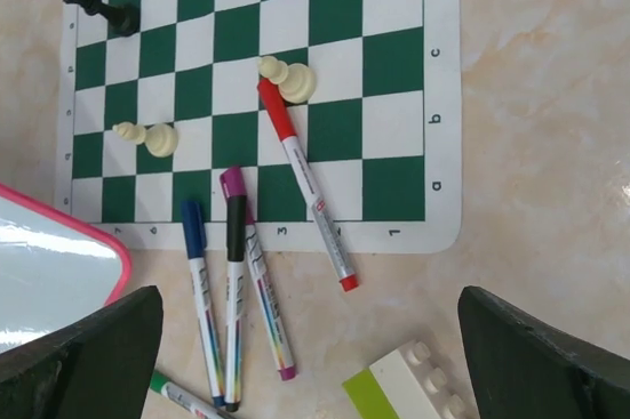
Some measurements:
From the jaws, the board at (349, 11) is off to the right as seen in the photo.
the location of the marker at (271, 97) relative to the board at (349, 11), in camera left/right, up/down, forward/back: 48 mm left, 51 mm down and 8 mm forward
